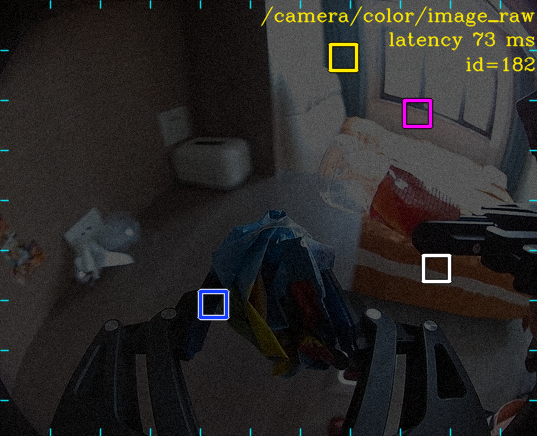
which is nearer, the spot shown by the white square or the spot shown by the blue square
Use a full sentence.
In the comparison between the spot shown by the white square and the spot shown by the blue square, the closer to the camera is the spot shown by the blue square.
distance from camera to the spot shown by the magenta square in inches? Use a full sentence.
From where the picture was taken, the spot shown by the magenta square is about 63.3 inches away.
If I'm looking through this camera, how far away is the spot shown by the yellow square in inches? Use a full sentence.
From the lens, the spot shown by the yellow square is about 59.8 inches away.
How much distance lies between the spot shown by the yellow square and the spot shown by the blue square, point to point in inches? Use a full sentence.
The actual distance between the spot shown by the yellow square and the spot shown by the blue square is close to 95.3 inches.
